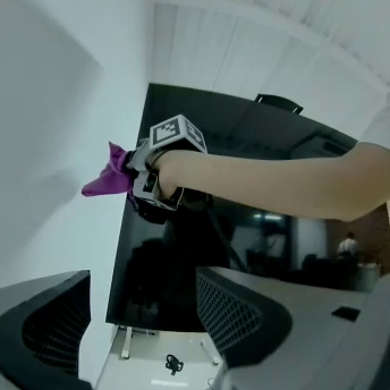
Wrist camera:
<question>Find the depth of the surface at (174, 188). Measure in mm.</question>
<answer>Approx. 294 mm</answer>
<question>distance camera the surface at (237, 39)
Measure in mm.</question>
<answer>Approx. 1332 mm</answer>
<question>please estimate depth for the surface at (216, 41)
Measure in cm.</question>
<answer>Approx. 135.7 cm</answer>
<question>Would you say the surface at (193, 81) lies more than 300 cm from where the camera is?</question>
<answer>Nope</answer>
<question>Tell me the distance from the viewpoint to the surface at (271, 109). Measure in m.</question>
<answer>Approx. 0.628 m</answer>
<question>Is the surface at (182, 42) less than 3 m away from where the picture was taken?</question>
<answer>Yep</answer>
